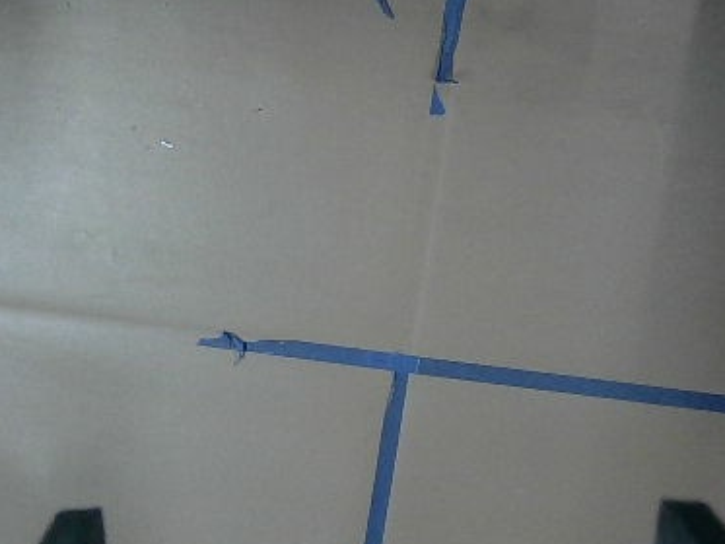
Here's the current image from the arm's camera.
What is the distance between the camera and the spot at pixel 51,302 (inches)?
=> That's 19.6 inches.
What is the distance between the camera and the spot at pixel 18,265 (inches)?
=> That's 19.3 inches.
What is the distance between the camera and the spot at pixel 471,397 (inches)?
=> That's 20.1 inches.
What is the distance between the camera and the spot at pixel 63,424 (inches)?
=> That's 20.4 inches.
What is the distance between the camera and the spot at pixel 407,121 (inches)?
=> That's 18.5 inches.
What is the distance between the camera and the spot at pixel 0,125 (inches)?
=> That's 18.5 inches.
